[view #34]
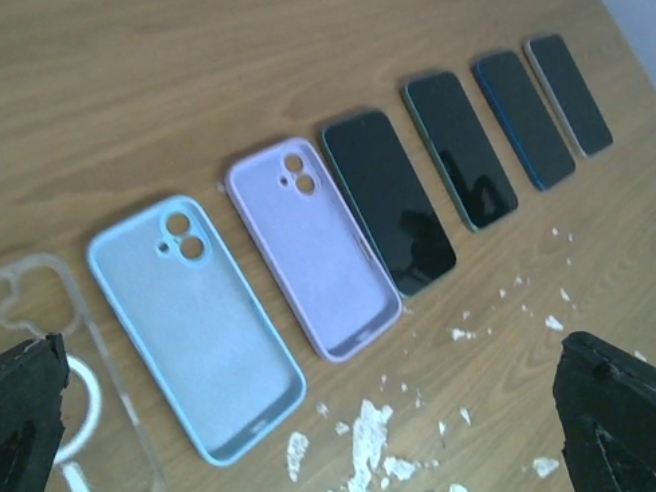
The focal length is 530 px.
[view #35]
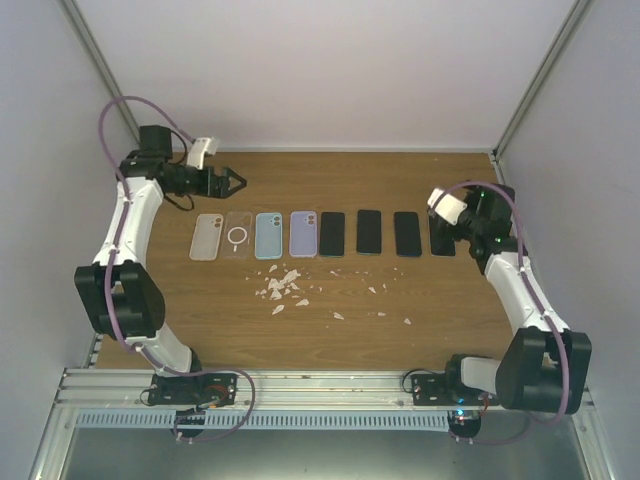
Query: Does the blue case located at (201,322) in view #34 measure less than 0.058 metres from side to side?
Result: no
